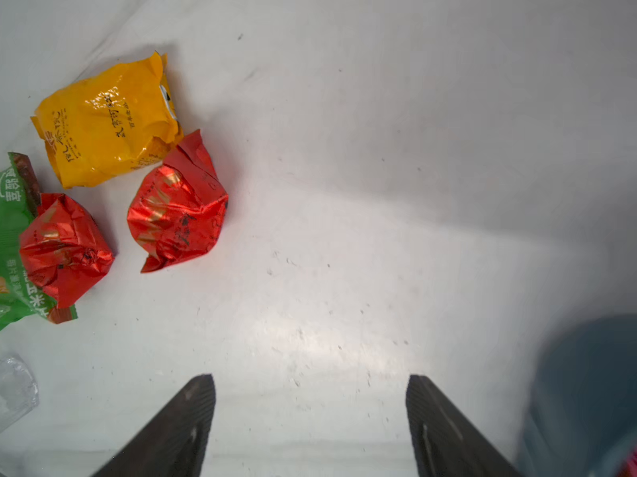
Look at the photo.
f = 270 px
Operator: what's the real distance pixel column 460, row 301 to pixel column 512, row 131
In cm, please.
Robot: 9
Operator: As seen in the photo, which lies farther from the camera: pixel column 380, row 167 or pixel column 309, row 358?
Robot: pixel column 309, row 358
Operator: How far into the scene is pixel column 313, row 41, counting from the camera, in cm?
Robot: 15
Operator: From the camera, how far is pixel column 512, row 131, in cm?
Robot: 14
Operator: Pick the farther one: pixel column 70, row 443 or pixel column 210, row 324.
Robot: pixel column 70, row 443
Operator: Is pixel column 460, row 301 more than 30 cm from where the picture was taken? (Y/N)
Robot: N.
